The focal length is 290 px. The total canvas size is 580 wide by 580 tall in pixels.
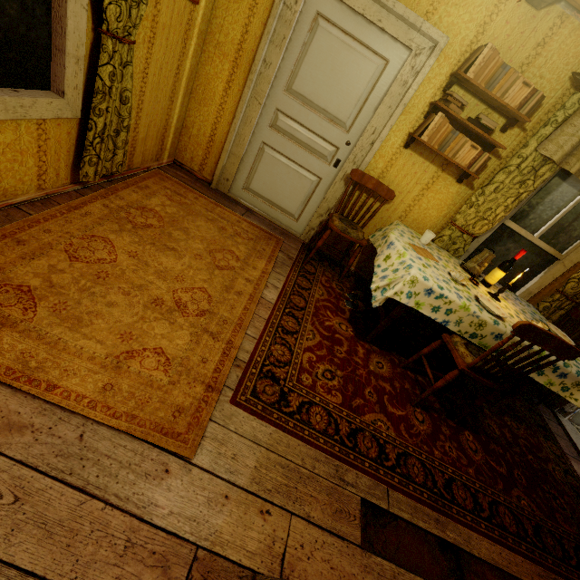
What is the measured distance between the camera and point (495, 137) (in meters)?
2.86

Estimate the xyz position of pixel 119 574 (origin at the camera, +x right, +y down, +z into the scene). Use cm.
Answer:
(-61, 102, 104)

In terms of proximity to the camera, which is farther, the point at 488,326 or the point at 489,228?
the point at 489,228

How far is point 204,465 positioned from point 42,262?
1.54m

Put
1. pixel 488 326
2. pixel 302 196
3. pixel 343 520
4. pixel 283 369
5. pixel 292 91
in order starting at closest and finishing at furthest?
pixel 343 520, pixel 283 369, pixel 488 326, pixel 292 91, pixel 302 196

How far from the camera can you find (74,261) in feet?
6.17

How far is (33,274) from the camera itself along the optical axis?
1.68 metres

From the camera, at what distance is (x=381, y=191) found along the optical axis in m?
3.20

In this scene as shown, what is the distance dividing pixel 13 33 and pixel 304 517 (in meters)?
2.97

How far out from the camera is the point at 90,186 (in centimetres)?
254

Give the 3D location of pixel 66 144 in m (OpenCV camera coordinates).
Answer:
(-1.63, -1.06, 2.11)

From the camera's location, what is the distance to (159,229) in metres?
2.53

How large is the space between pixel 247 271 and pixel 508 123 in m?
2.81

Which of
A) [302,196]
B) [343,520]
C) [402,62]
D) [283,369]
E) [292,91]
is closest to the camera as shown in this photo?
[343,520]

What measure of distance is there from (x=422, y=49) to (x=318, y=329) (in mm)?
2715

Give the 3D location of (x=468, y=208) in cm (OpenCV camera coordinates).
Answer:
(190, -86, 309)

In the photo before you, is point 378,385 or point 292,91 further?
point 292,91

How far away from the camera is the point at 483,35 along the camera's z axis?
2.51 m

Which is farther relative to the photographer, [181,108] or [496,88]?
[181,108]

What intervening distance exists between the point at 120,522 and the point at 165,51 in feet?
10.9

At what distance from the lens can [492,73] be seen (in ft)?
8.04

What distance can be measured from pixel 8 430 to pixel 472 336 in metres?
2.94

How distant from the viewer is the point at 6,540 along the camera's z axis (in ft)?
3.19
